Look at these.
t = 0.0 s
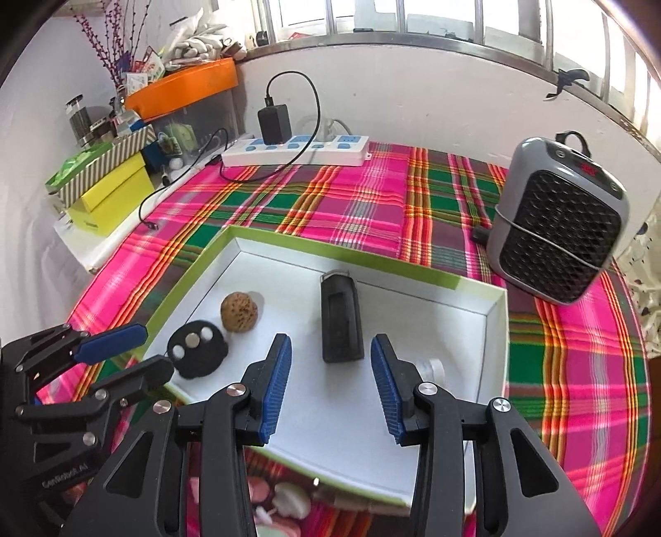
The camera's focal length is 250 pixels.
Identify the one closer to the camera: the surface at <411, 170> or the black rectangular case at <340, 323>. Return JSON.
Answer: {"value": "black rectangular case at <340, 323>"}
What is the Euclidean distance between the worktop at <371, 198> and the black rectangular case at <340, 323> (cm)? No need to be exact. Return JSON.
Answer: {"value_cm": 18}
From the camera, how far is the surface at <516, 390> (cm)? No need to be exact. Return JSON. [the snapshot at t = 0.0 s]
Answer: {"value_cm": 13}
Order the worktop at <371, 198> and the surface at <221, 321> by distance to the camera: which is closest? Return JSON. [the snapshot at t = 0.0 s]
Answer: {"value": "surface at <221, 321>"}
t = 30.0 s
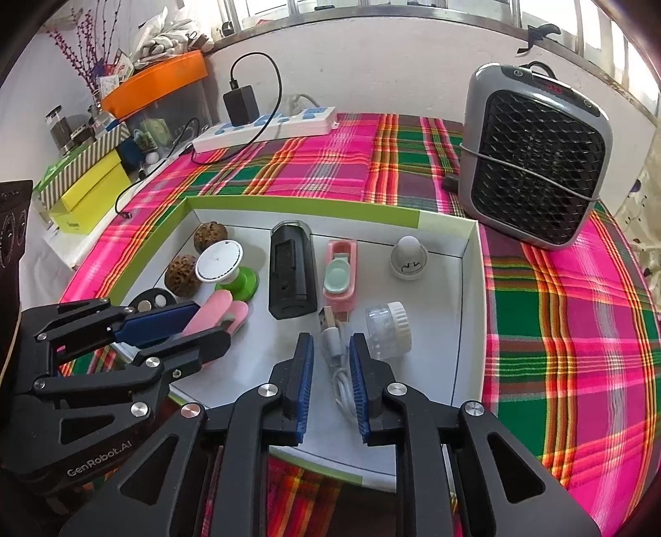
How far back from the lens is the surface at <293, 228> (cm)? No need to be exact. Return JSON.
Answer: {"value_cm": 17}
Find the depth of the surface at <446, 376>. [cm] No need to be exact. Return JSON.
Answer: {"value_cm": 12}
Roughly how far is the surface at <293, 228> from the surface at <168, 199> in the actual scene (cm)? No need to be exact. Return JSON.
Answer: {"value_cm": 24}
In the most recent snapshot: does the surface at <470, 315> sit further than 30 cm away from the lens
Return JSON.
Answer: {"value": false}
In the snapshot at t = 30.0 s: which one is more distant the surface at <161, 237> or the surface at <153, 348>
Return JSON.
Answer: {"value": "surface at <161, 237>"}
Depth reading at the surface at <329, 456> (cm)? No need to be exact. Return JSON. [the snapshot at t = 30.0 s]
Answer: {"value_cm": 10}
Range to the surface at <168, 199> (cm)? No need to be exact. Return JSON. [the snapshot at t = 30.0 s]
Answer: {"value_cm": 28}
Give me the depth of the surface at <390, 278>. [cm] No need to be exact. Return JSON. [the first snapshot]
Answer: {"value_cm": 19}
